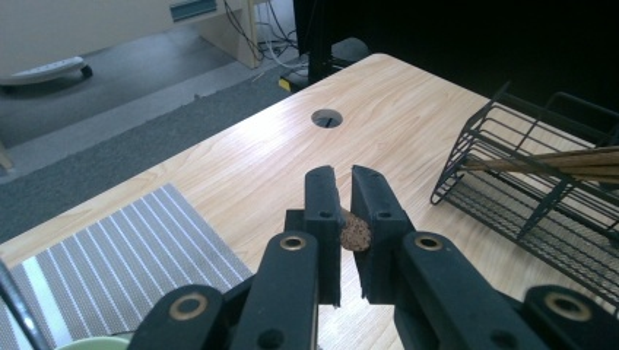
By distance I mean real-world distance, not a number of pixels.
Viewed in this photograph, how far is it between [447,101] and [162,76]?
5.298 ft

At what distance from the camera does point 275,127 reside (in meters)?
0.49

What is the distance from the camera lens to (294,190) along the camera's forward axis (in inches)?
15.95

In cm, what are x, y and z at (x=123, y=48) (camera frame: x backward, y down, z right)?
(-191.2, -76.8, -113.6)

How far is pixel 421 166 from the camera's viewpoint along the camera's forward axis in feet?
1.45

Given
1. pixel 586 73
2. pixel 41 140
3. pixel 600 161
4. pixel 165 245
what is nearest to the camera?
pixel 600 161

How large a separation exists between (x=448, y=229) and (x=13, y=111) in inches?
76.02

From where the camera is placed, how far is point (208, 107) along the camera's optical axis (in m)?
1.54

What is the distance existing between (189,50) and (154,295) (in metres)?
1.93

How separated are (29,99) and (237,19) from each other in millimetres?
1087

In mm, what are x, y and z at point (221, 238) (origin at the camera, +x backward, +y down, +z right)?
(-353, 71, -99)

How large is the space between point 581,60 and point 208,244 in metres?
1.26

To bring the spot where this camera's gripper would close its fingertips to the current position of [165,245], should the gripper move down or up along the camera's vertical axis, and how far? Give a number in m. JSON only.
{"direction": "down", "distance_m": 0.070}

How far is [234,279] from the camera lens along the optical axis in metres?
0.32

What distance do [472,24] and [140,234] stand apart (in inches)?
52.62

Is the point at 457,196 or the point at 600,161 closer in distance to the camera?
the point at 600,161

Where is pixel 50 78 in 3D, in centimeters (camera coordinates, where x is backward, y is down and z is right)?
(-155.2, -48.0, -128.3)

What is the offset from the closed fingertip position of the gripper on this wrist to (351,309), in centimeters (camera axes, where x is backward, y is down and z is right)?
(-19.1, 12.3, 3.0)

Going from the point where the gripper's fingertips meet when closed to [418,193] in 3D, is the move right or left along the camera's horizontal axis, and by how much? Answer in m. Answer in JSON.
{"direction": "right", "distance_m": 0.129}

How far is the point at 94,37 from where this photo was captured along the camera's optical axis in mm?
1200

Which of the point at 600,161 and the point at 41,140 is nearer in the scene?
the point at 600,161

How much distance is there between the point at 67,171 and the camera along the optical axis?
1222 mm

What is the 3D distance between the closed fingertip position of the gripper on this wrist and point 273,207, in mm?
279

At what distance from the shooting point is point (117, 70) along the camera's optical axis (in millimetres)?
1739

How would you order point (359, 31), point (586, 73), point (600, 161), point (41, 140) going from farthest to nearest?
point (359, 31)
point (41, 140)
point (586, 73)
point (600, 161)

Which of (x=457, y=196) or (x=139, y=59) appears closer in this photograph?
(x=457, y=196)

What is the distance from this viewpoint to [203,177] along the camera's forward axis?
0.41 meters
